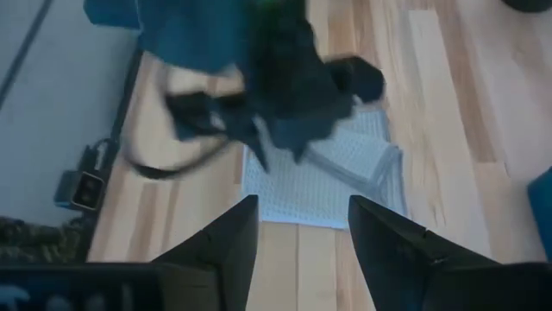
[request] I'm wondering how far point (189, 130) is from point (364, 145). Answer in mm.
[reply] 248 millimeters
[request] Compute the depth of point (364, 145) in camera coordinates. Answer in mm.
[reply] 379 millimeters
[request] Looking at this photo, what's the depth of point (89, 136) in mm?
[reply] 447 millimeters
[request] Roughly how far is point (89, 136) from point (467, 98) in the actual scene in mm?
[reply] 574 millimeters
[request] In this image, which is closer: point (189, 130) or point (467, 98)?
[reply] Point (189, 130)
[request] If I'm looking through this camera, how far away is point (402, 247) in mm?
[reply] 70 millimeters
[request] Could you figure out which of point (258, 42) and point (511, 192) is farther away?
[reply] Point (511, 192)
